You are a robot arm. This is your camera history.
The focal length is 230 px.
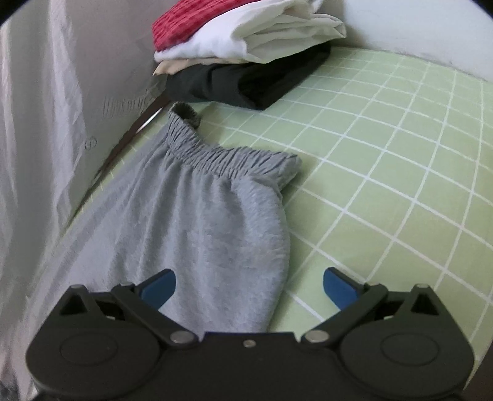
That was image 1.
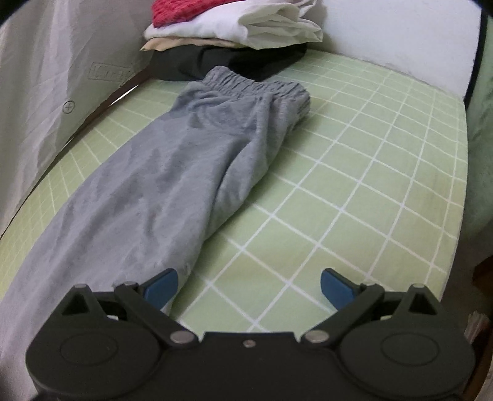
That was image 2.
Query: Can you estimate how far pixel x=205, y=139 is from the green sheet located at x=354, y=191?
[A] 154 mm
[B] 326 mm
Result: [A] 154 mm
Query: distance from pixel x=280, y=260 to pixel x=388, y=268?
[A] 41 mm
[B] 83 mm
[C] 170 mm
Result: [B] 83 mm
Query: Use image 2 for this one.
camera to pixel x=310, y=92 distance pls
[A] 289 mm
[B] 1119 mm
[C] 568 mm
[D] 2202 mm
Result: [A] 289 mm
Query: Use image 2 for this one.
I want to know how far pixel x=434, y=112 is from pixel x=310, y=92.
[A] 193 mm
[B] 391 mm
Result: [A] 193 mm
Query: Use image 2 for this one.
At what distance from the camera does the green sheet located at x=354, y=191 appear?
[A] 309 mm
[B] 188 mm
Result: [B] 188 mm
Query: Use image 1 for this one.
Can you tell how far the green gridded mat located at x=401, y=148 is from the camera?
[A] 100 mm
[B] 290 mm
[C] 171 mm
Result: [C] 171 mm
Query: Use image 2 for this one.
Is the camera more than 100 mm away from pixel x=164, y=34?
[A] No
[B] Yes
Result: [B] Yes
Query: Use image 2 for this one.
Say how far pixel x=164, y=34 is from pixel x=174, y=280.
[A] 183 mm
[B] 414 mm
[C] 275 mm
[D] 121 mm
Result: [B] 414 mm
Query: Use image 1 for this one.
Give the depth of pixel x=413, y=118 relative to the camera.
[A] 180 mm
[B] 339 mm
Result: [A] 180 mm
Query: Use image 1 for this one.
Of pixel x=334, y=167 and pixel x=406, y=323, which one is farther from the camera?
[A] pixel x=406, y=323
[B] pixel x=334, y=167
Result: [B] pixel x=334, y=167
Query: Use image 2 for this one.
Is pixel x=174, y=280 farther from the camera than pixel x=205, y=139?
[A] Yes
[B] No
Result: [B] No
